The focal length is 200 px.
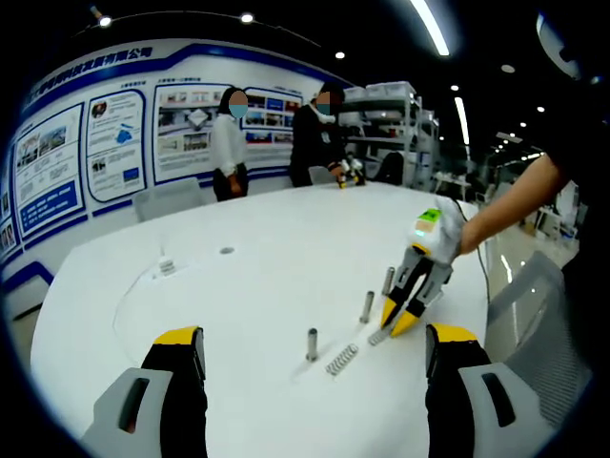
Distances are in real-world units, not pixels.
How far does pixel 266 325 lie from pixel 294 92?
114.07 inches

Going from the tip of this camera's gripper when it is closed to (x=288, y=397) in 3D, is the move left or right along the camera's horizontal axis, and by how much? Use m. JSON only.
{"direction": "left", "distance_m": 0.030}

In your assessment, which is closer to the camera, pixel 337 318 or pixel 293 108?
pixel 337 318

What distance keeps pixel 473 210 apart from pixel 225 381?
1462 mm

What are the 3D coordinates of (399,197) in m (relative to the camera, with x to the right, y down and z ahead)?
(0.582, -0.242, 1.225)

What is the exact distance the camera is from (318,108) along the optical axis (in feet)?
4.31

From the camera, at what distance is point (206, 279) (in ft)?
1.26

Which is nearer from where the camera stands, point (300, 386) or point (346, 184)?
point (300, 386)

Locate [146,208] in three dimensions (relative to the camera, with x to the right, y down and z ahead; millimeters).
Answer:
(-807, -124, 740)

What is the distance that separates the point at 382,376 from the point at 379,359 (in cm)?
2.9

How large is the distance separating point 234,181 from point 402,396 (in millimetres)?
1494

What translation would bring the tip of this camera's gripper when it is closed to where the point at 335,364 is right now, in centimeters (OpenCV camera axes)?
(2.7, 10.8, 10.2)

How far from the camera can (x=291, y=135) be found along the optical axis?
250.3cm

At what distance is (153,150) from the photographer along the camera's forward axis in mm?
1382

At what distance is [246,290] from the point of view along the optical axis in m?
0.36

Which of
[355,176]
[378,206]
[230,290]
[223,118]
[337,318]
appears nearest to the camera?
[337,318]

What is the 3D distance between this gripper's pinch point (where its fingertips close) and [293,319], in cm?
20.5

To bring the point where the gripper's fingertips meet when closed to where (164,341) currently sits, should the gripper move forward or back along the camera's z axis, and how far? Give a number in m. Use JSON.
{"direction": "back", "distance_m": 0.046}

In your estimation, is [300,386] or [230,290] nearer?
[300,386]

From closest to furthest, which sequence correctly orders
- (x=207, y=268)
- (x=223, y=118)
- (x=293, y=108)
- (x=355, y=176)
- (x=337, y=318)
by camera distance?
(x=337, y=318) → (x=207, y=268) → (x=223, y=118) → (x=355, y=176) → (x=293, y=108)

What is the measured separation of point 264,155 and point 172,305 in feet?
7.70

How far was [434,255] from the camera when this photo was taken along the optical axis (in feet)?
0.72

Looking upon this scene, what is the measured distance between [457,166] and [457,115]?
122.9 cm

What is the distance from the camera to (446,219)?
0.20 meters

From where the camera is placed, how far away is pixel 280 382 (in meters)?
0.20

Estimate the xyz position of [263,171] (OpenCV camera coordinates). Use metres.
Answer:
(-0.600, -0.786, 2.406)

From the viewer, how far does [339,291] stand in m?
0.37
